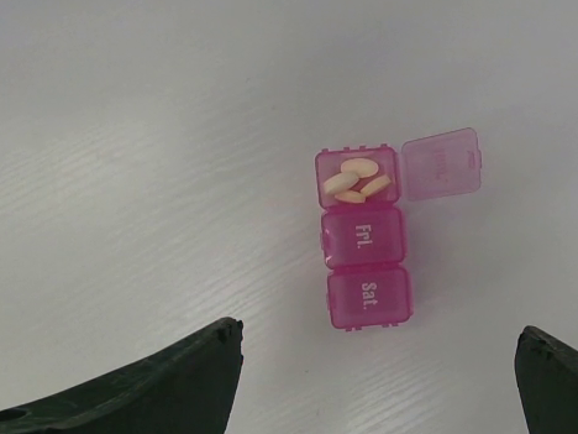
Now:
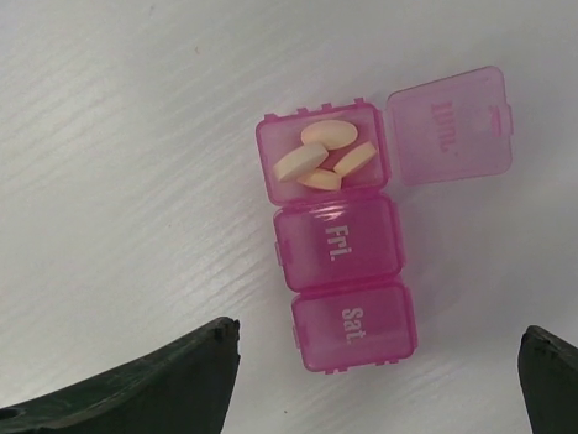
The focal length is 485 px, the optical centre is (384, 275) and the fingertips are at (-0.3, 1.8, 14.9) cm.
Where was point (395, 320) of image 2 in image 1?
[398, 294]
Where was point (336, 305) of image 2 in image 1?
[358, 280]
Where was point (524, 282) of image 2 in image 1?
[490, 273]
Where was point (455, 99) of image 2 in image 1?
[446, 147]
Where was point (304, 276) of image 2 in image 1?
[337, 258]
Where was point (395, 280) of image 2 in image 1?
[400, 265]
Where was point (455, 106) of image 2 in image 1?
[446, 151]
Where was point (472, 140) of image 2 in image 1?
[456, 171]
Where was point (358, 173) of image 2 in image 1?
[377, 194]
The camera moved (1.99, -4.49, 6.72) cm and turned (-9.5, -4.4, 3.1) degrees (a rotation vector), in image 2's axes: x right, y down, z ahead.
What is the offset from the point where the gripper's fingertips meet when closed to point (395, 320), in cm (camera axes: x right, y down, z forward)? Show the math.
Same point in image 1: (398, 294)
Lens distortion: small
Without the rotation = (398, 294) rotated by (9.5, 4.4, -3.1) degrees = (435, 211)
Shift in y = 211 − 320 = -109 px
Pixels from centre = 211 − 275 = -64 px
Depth = (focal length × move down − pixels from centre × move ahead) / shift = (485 × (-4.49) − (-64) × 6.72) / (-109) = (-2177.65 − (-430.08)) / (-109) = -1747.57 / (-109) = 16.0 cm
Right of the camera = (x − centre x) × depth / focal length = (395 − 384) × 16.0 / 485 = 0.4 cm
Down from the camera = (y − centre y) × depth / focal length = (320 − 275) × 16.0 / 485 = 1.5 cm
Offset = (right, down, depth) − fingertips = (0.4, 1.5, 16.0) − (-0.3, 1.8, 14.9) = (0.7, -0.3, 1.1) cm
Between the fingers? maybe
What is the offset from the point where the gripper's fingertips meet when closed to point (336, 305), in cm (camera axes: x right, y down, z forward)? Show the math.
Same point in image 1: (358, 280)
Lens distortion: small
Without the rotation = (358, 280) rotated by (9.5, 4.4, -3.1) degrees = (393, 199)
Shift in y = 199 − 305 = -106 px
Pixels from centre = 199 − 275 = -76 px
Depth = (focal length × move down − pixels from centre × move ahead) / shift = (485 × (-4.49) − (-76) × 6.72) / (-106) = (-2177.65 − (-510.72)) / (-106) = -1666.93 / (-106) = 15.7 cm
Right of the camera = (x − centre x) × depth / focal length = (336 − 384) × 15.7 / 485 = -1.6 cm
Down from the camera = (y − centre y) × depth / focal length = (305 − 275) × 15.7 / 485 = 1.0 cm
Offset = (right, down, depth) − fingertips = (-1.6, 1.0, 15.7) − (-0.3, 1.8, 14.9) = (-1.3, -0.8, 0.8) cm
Between the fingers? maybe
